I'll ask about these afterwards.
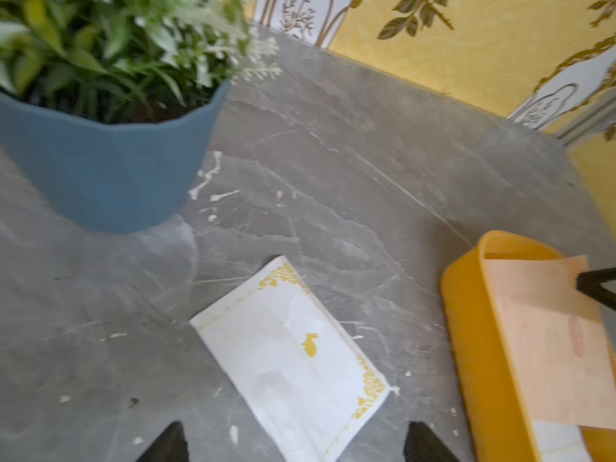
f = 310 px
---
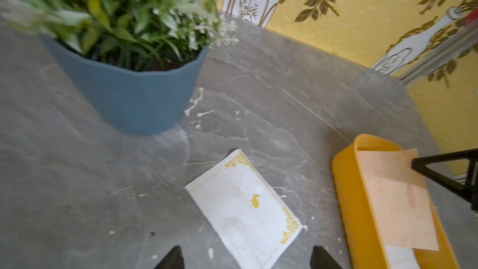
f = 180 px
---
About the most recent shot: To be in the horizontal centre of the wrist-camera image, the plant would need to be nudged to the right.
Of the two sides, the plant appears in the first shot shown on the left.
